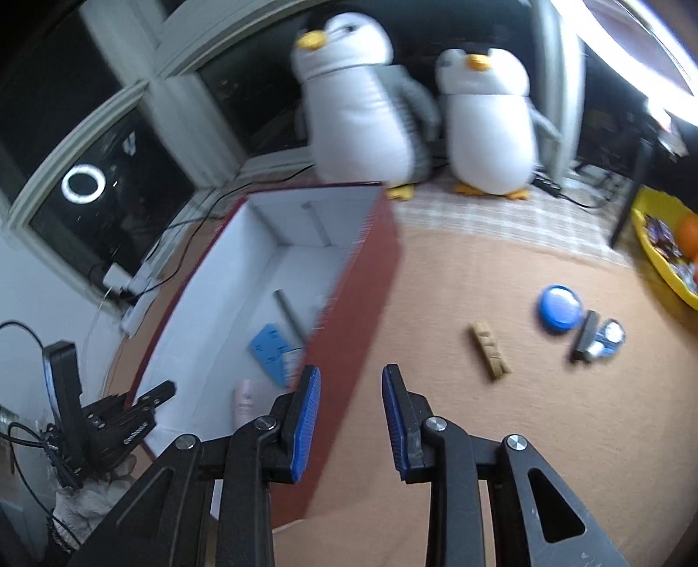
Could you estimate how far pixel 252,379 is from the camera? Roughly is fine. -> 28 centimetres
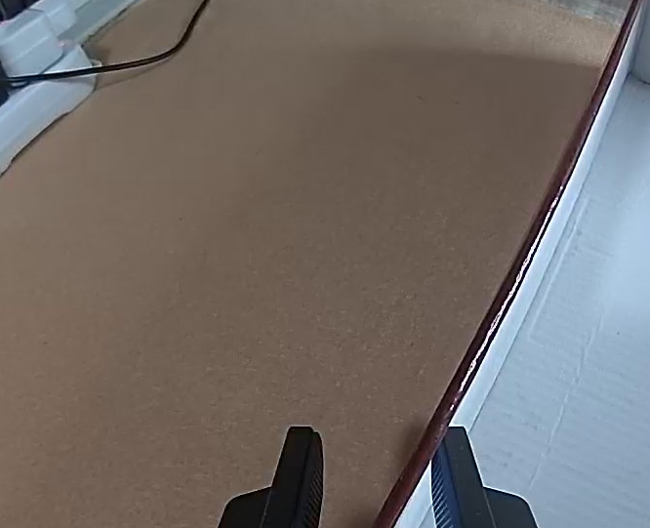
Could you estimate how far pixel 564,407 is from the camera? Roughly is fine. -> 18 centimetres
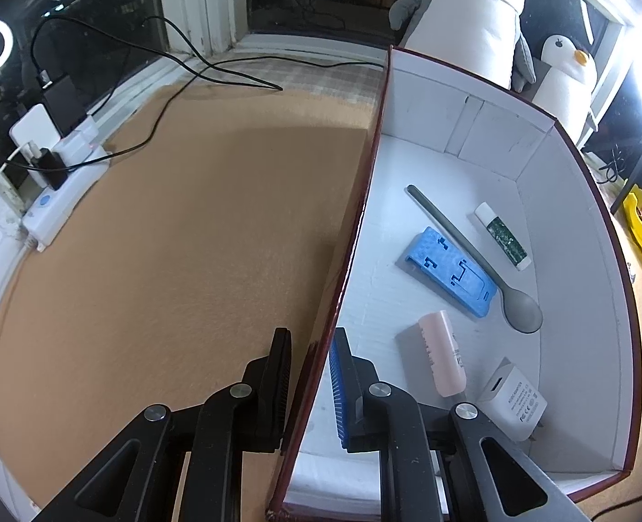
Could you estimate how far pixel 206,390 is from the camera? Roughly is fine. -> 15 centimetres
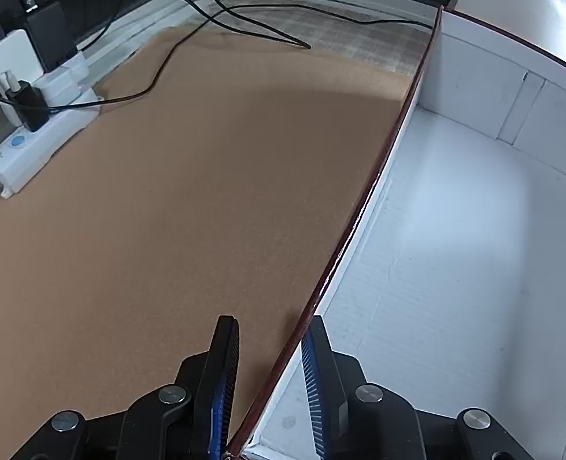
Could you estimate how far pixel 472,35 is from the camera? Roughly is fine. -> 22 centimetres
